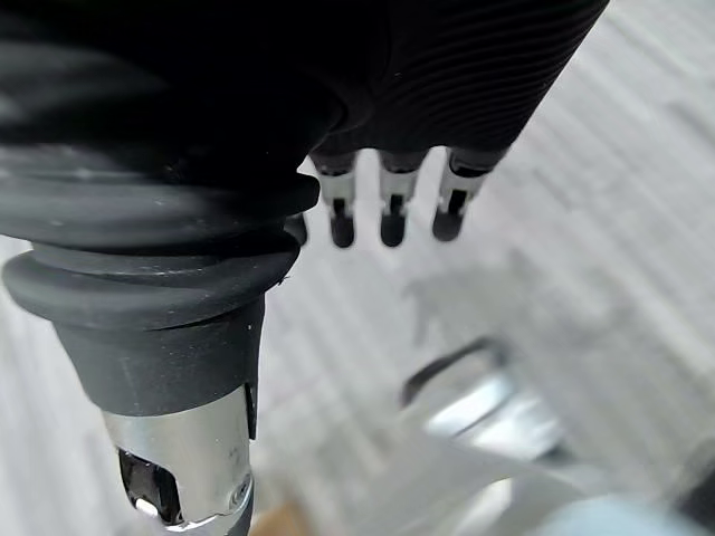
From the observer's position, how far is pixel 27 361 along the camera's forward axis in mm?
769

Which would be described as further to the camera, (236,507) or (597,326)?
(597,326)

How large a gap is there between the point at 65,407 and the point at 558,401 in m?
0.959

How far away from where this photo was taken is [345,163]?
11.4cm

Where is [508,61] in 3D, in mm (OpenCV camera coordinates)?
(33, -46, 70)

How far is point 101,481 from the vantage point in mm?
679

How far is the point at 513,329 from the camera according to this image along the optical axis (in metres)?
0.531

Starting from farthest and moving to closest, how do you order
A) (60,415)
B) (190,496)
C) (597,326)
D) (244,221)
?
(60,415)
(597,326)
(190,496)
(244,221)

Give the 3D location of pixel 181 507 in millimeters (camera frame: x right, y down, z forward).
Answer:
(-40, 54, 79)

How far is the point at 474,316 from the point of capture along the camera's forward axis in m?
0.549

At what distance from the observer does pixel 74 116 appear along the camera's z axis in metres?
0.041

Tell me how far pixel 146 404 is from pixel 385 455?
0.556 m

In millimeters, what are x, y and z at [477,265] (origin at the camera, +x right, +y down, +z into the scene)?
(213, -25, 564)

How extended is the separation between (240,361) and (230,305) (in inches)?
0.73

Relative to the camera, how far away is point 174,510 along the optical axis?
0.079 metres

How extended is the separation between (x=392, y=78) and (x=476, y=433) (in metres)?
0.563

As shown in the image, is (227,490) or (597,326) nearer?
(227,490)

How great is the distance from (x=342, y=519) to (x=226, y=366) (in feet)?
1.996

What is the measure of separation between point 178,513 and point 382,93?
103 millimetres

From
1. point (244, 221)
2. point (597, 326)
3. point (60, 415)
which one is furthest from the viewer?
point (60, 415)

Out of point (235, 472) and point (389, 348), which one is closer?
point (235, 472)

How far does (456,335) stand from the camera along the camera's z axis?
55.1 centimetres

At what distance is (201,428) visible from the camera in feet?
0.241
